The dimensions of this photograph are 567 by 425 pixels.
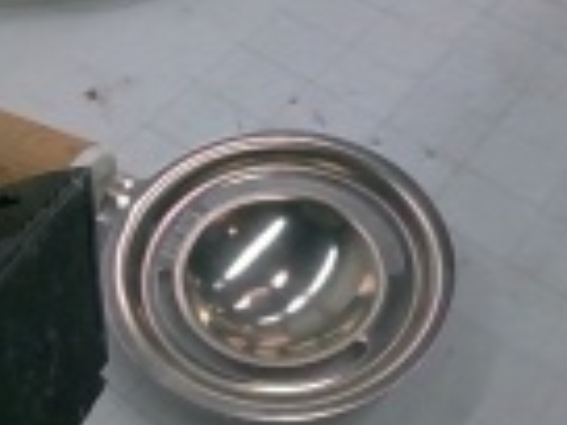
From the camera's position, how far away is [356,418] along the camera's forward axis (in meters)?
0.186

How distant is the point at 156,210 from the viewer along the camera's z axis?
0.203m

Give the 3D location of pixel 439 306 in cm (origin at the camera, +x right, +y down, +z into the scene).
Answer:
(3.3, 1.9, 18.8)

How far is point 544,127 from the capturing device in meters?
0.240

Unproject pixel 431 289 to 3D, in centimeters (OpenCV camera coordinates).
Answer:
(3.2, 1.6, 19.0)

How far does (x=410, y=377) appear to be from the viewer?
0.631 feet

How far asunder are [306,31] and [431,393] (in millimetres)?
116

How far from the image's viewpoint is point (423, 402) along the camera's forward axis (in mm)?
189

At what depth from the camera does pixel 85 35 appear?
0.834 ft

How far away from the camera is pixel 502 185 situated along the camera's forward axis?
226mm

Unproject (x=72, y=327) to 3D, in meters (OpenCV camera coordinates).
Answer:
(-0.021, 0.012, 0.096)

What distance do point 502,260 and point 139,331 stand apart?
0.086 metres

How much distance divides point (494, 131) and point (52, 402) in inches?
6.76

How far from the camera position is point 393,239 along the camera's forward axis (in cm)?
20.1

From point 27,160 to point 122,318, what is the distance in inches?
1.68

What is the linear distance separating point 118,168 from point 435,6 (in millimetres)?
110

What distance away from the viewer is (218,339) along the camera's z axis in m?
0.186

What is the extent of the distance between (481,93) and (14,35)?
0.130 metres
